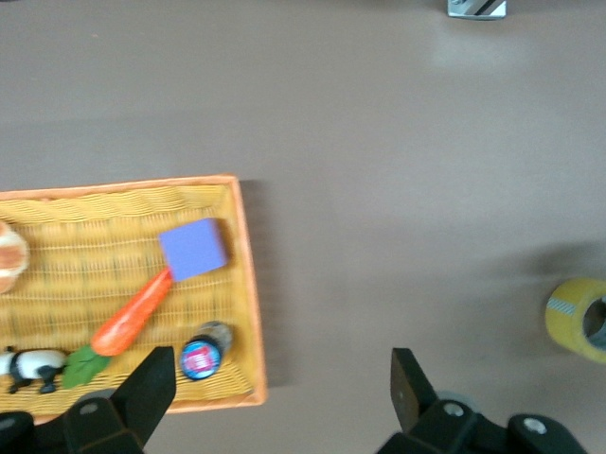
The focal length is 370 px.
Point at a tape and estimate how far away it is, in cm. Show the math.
Position in the image: (575, 312)
Opposite edges: (575, 279), (575, 352)
Size in pixels = 352 - 279 = 73 px
Actual size ~ 10.0 cm
Depth = focal length * actual size / size in pixels = 370 * 10.0 / 73 = 50.7 cm
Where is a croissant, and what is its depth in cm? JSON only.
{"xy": [13, 246], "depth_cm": 44.9}
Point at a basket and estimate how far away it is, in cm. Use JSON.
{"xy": [91, 235], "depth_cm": 48.9}
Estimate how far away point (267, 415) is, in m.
0.51
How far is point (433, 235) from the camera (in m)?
0.52
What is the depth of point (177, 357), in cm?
49.8
